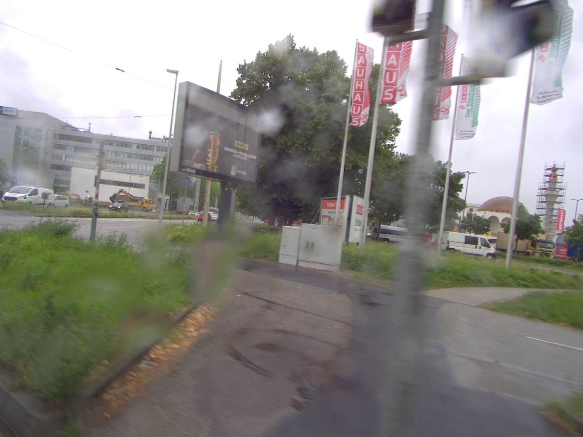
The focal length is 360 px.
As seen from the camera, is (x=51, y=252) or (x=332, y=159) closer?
(x=51, y=252)

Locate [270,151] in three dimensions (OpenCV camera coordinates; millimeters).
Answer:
(-2481, -7571, 42192)

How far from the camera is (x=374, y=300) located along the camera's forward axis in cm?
721

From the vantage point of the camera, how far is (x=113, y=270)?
5.73 meters

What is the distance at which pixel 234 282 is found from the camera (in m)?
7.59

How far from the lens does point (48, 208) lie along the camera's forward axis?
3005cm

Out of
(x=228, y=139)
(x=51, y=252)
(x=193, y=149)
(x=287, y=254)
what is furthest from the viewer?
(x=228, y=139)

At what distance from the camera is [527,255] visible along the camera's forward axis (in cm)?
4779

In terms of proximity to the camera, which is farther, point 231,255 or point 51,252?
point 231,255

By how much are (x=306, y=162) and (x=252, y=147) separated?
893 inches

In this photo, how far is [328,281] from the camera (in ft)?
34.4

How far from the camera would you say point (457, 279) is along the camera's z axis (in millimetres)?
10809

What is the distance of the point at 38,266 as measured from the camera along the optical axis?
18.7 ft

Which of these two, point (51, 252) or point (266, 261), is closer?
point (51, 252)

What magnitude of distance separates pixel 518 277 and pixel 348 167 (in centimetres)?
2555

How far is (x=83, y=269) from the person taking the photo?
19.0 ft

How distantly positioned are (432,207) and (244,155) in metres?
21.9

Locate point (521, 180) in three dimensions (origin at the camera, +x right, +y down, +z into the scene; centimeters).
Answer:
(965, -155, 1528)

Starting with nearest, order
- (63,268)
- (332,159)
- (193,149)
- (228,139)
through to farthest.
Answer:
(63,268) < (193,149) < (228,139) < (332,159)

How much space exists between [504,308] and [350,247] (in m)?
8.29

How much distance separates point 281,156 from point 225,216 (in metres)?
32.9

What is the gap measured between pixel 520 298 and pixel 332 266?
4.90 meters

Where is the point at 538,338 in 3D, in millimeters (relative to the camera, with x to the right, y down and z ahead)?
(4028, 1887, 5883)
